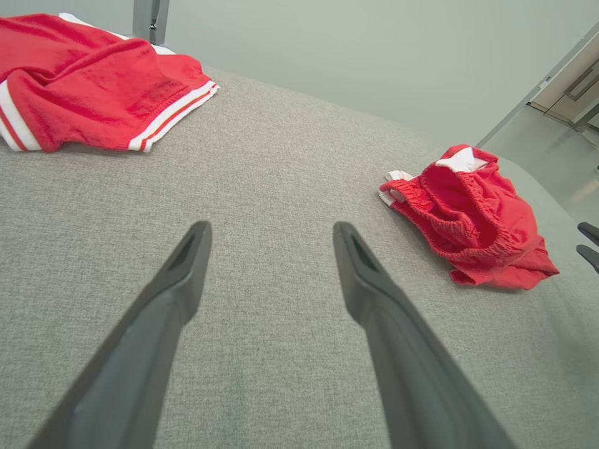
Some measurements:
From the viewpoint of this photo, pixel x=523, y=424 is 25.4 cm away.
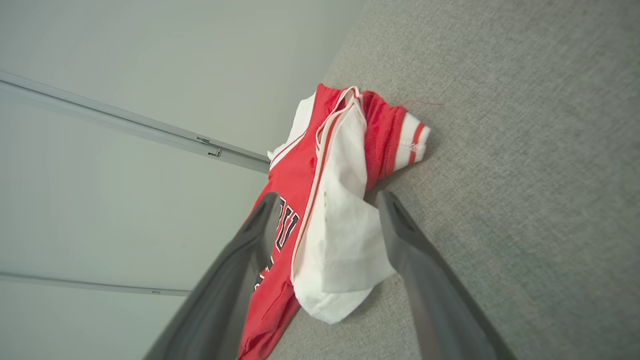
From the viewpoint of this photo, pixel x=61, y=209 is 73.9 cm away.
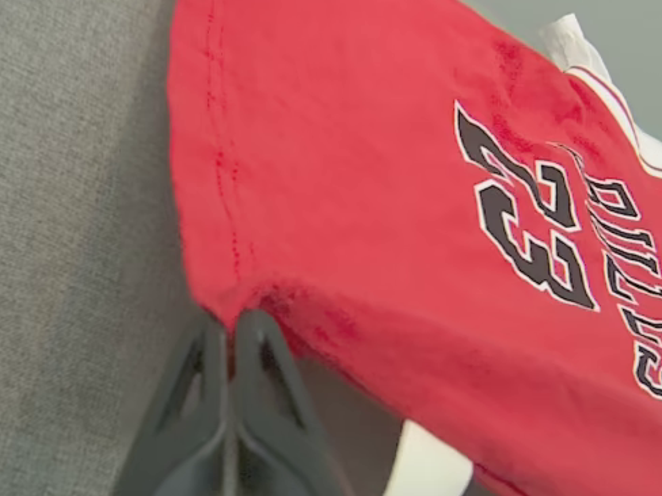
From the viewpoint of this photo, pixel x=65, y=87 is 18.2 cm away.
